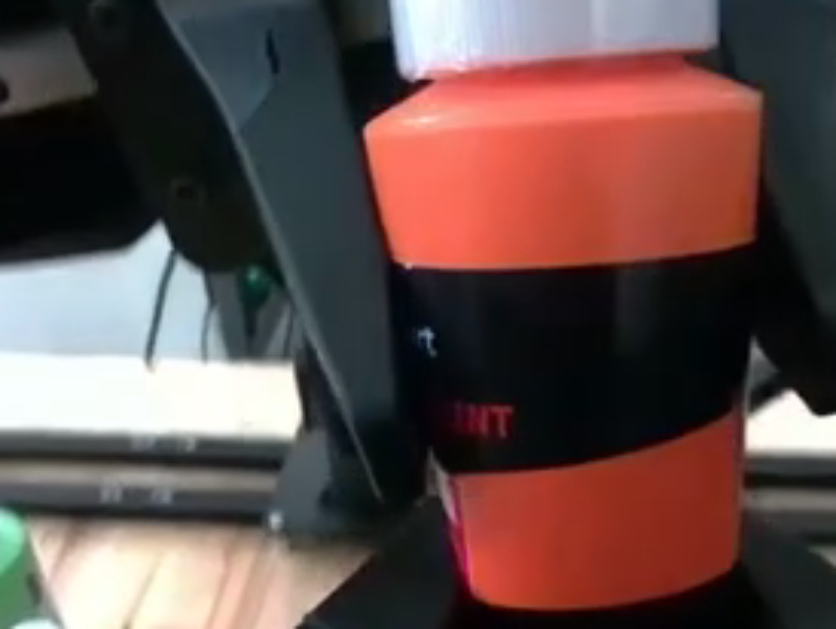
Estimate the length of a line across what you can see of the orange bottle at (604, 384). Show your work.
Real size ≈ 2.6 cm
Endpoints: (413, 384), (739, 384)
Size in pixels = 739 − 413 = 326 px
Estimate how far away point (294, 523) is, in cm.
64.5
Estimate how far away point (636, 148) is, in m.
0.068
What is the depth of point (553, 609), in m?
0.079
